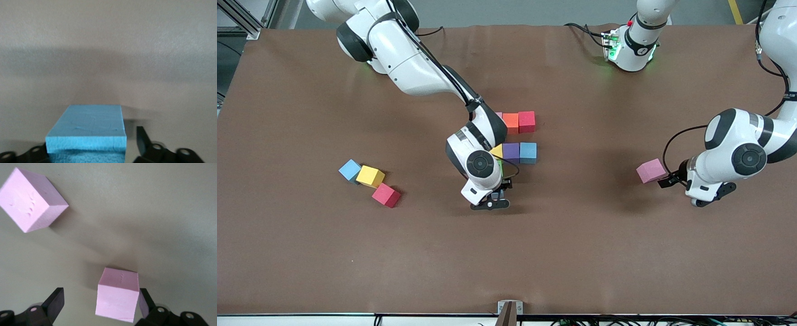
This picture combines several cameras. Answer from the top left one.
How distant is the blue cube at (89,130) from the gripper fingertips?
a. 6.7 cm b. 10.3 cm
a.
